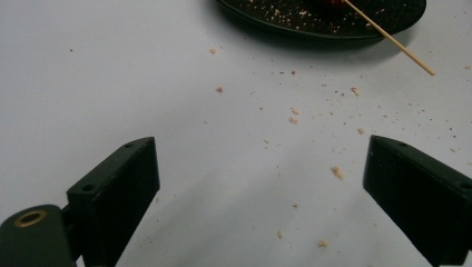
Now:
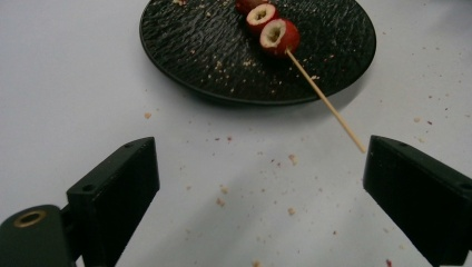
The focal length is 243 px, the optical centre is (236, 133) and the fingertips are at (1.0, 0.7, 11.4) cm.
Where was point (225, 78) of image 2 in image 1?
[286, 21]
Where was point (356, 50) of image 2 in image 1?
[406, 5]
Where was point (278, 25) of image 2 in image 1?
out of view
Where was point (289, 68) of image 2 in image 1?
[344, 18]
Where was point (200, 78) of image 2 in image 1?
[263, 17]
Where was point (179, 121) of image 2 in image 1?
[243, 57]
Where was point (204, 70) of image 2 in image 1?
[265, 14]
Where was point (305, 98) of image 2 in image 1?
[367, 36]
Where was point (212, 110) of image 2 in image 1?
[273, 51]
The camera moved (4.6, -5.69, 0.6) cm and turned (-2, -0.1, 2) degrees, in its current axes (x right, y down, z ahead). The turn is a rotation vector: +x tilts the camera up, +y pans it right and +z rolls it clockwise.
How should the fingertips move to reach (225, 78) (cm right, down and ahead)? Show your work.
Same point in image 1: (286, 21)
Lens distortion: small
Without the rotation = (286, 21) rotated by (2, 0.1, -2) degrees = (283, 9)
Shift in y = 9 - 78 = -69 px
Pixels from centre = 9 - 133 = -124 px
Depth = (focal length · move down - pixels from centre · move ahead) / shift = (243 · (-5.69) - (-124) · 0.6) / (-69) = (-1382.67 - (-74.4)) / (-69) = -1308.27 / (-69) = 19.0 cm
Right of the camera = (x - centre x) · depth / focal length = (225 - 236) · 19.0 / 243 = -0.9 cm
Down from the camera = (y - centre y) · depth / focal length = (78 - 133) · 19.0 / 243 = -4.3 cm
From the fingertips = (right, down, depth) - fingertips = (-0.9, -4.3, 19.0) - (1.0, 0.7, 11.4) = (-1.9, -5.0, 7.6) cm
If I closed now, would that point be between the fingertips? no
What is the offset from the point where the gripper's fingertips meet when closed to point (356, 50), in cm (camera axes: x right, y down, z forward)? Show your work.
Same point in image 1: (406, 5)
Lens distortion: small
Without the rotation = (406, 5) rotated by (2, 0.1, -2) degrees = (405, -12)
Shift in y = -12 - 50 = -62 px
Pixels from centre = -12 - 133 = -145 px
Depth = (focal length · move down - pixels from centre · move ahead) / shift = (243 · (-5.69) - (-145) · 0.6) / (-62) = (-1382.67 - (-87)) / (-62) = -1295.67 / (-62) = 20.9 cm
Right of the camera ≈ 10.4 cm
Down from the camera ≈ -7.2 cm
From the fingertips = (right, down, depth) - fingertips = (10.4, -7.2, 20.9) - (1.0, 0.7, 11.4) = (9.4, -7.9, 9.5) cm
If I closed now, would that point be between the fingertips? no
